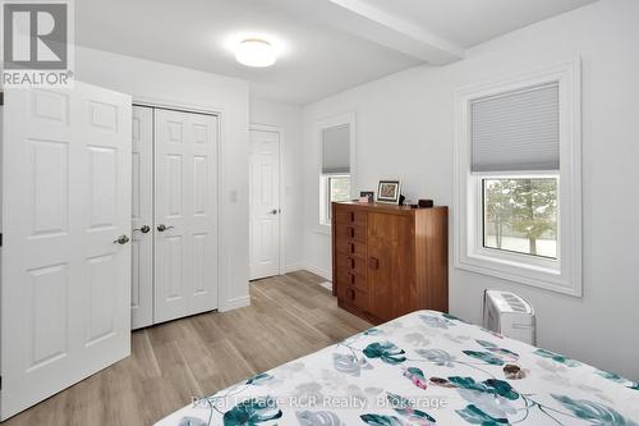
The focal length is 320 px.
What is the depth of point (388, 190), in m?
3.32
